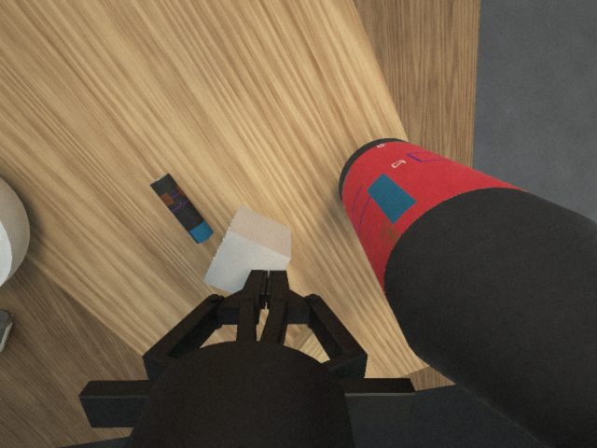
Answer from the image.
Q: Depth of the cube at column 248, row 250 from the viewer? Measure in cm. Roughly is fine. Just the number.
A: 17
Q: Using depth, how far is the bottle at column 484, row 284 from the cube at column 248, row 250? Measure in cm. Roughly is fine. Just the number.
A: 13
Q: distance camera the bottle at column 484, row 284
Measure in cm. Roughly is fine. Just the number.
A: 7
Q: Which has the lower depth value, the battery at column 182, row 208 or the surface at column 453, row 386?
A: battery at column 182, row 208
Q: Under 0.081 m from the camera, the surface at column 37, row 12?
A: no
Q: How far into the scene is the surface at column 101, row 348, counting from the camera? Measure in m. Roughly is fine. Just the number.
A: 0.26
